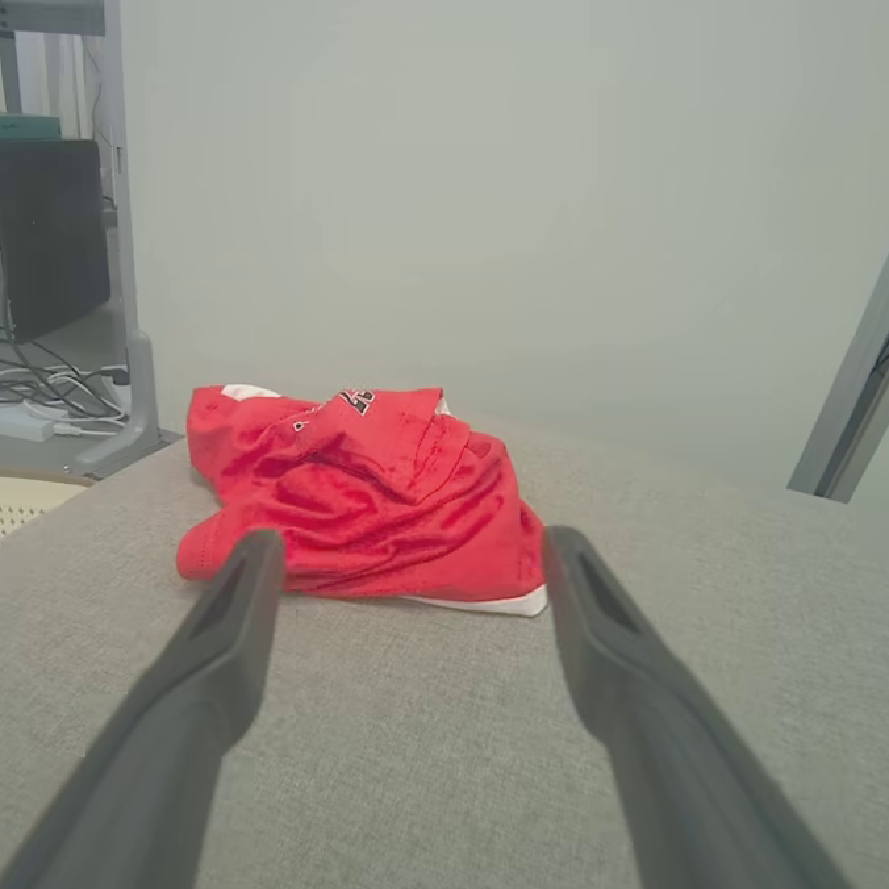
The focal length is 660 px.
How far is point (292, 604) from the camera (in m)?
0.297
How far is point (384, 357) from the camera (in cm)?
88.0
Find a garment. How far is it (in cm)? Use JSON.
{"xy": [370, 493], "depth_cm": 32.4}
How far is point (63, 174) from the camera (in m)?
1.541
